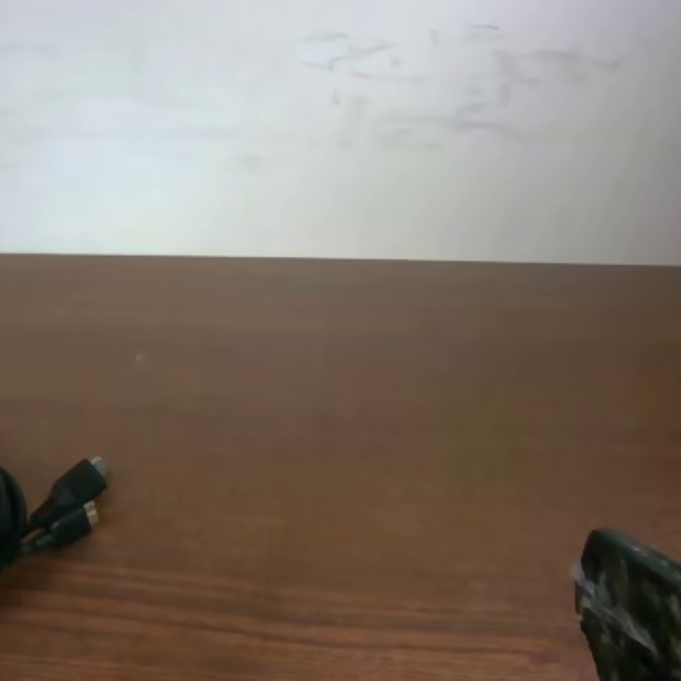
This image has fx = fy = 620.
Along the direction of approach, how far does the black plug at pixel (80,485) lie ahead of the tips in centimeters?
19.4 cm
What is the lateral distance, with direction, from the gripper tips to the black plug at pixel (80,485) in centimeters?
11.0 cm left
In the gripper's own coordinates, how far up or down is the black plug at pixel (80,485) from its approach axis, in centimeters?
13.7 cm down
